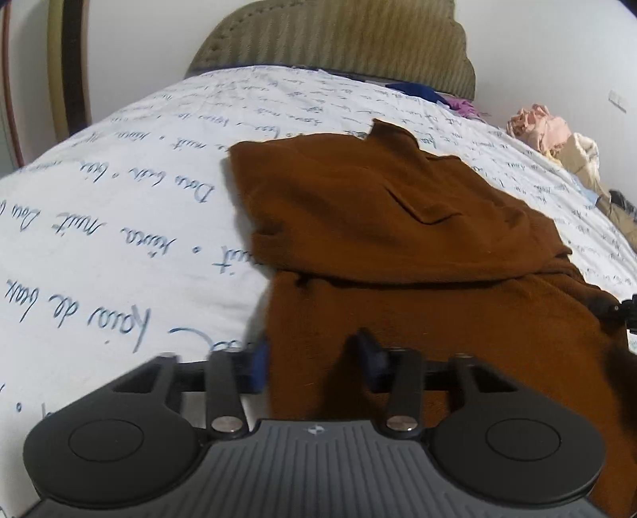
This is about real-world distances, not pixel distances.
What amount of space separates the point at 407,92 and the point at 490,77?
140.9 cm

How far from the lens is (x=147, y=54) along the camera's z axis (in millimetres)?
745

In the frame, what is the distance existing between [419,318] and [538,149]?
109.0 cm

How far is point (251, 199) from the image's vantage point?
0.208 m

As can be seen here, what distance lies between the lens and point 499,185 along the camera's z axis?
0.405 m

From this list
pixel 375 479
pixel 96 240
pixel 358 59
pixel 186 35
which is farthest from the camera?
pixel 358 59

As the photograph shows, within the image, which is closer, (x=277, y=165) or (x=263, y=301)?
(x=263, y=301)

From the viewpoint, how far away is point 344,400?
0.406 ft

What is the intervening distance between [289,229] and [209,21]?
1.129 metres

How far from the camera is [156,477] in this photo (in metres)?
0.039

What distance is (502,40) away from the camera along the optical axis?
4.801ft

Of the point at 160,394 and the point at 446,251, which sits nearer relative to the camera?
the point at 160,394

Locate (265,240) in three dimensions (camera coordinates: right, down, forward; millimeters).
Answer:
(-31, -16, 188)

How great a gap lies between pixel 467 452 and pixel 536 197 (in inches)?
22.13

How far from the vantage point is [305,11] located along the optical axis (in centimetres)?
89.9

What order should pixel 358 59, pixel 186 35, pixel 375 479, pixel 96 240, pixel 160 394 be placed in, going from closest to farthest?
pixel 375 479, pixel 160 394, pixel 96 240, pixel 186 35, pixel 358 59

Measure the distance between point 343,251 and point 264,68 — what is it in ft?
2.104

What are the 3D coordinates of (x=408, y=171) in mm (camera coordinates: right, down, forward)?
(108, -106, 320)

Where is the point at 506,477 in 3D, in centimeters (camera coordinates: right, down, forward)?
(3.6, 4.0, 3.7)

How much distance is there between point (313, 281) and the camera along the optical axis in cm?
17.4

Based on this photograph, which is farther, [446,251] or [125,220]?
[446,251]

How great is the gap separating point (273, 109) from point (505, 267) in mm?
353

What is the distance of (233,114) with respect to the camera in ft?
1.097
